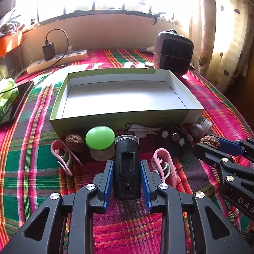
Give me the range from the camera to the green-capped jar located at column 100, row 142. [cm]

12.5 cm

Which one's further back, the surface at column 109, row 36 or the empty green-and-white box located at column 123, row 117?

the surface at column 109, row 36

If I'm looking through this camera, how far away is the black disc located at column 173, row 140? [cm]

14.5 cm

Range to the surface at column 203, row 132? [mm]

164 mm

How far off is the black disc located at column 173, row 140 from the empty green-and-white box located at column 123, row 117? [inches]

2.8 in

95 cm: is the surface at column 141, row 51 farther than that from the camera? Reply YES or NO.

NO

